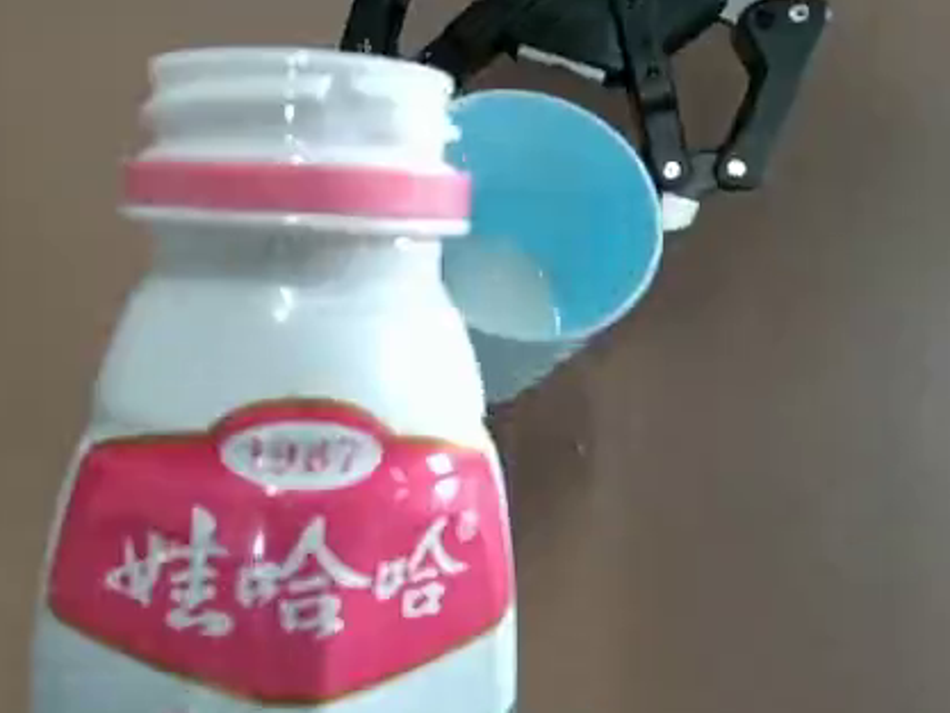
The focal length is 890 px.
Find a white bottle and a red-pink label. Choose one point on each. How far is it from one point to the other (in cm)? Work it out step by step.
White bottle: at (272, 654), depth ≈ 8.5 cm
Red-pink label: at (292, 552), depth ≈ 8.6 cm
Gap in the image plane ≈ 1.0 cm
Depth gap = 8.6 - 8.5 = 0.1 cm
Total distance = √(gap in the image plane² + depth gap²) = √(1.0² + 0.1²) = 1.0 cm
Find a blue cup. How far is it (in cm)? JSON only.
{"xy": [557, 256], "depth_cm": 29.5}
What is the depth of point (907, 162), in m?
0.361
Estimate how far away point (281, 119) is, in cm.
8.8
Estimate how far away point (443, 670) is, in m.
0.094
